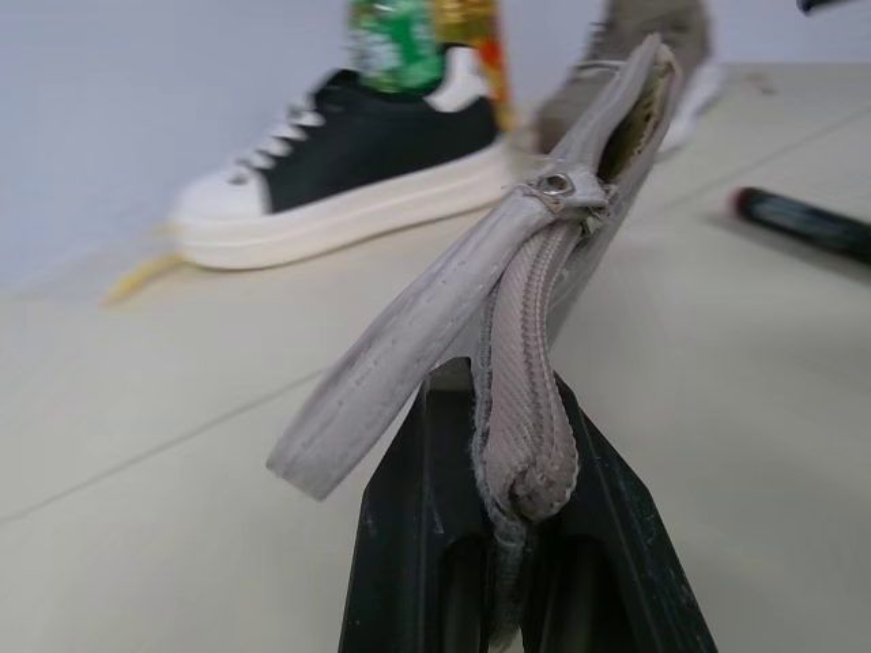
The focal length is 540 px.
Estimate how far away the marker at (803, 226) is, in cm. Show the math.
Actual span: about 1.8 cm
Edges: (799, 240), (810, 205)
Apparent span = sqrt((810 - 799)^2 + (240 - 205)^2) = 37 px
Distance from the camera = focal length * actual span / apparent span = 540 * 1.8 / 37 = 26.3 cm
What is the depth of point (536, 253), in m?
0.082
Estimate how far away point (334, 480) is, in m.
0.070
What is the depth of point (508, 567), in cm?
6.2
